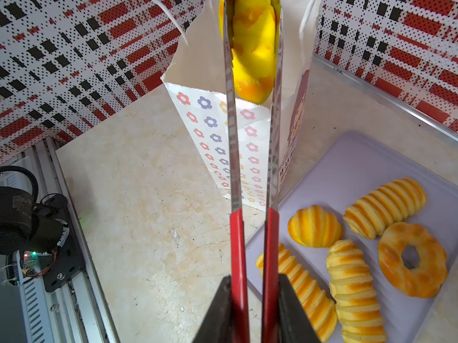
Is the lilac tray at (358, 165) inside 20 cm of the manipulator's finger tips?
no

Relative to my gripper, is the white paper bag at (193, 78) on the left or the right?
left

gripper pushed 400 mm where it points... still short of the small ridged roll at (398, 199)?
no

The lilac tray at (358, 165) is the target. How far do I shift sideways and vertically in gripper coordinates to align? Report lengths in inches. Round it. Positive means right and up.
+9, -3

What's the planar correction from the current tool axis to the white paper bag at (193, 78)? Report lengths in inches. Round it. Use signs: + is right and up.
-3, +3

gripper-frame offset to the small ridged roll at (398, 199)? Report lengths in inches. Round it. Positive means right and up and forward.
+10, -4, +9

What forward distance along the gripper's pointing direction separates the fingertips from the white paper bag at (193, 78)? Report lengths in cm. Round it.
21

